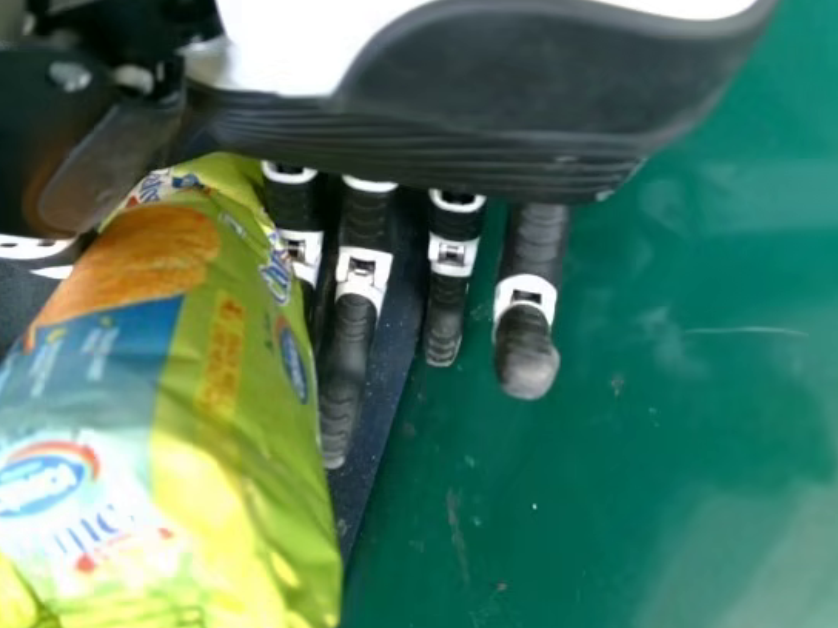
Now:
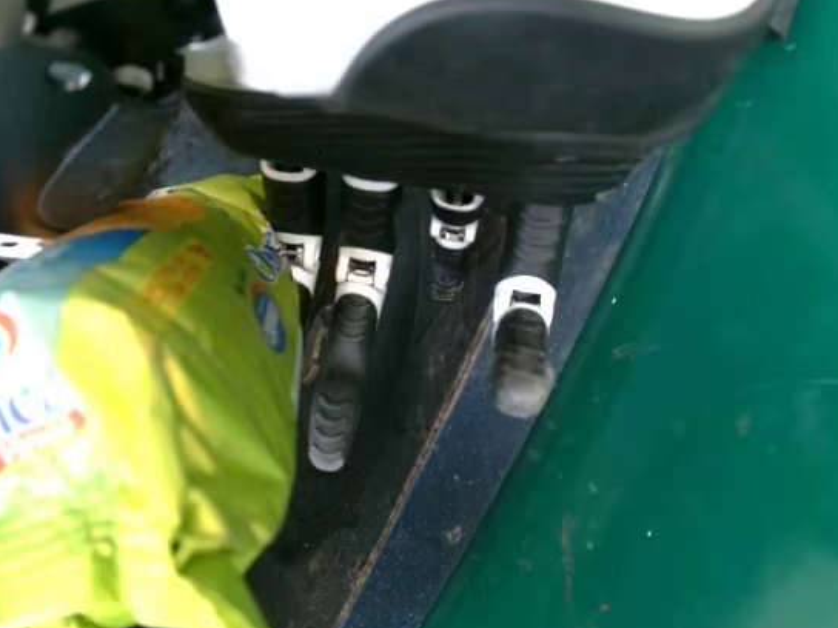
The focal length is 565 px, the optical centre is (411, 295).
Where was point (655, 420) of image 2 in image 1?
hidden
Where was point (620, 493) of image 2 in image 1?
[500, 466]
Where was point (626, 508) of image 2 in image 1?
[509, 482]
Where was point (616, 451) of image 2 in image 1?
[491, 421]
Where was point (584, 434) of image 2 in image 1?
[455, 404]
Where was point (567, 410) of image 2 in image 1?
[434, 378]
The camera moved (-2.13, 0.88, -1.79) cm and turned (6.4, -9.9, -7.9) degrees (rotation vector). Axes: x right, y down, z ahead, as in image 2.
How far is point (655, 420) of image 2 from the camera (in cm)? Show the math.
Same point in image 1: hidden, so can't triangulate
Depth by eye ≈ 15.6 cm
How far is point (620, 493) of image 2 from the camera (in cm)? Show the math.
Same point in image 1: (500, 466)
Lens distortion: too large to triangulate
Depth by eye ≈ 16.0 cm
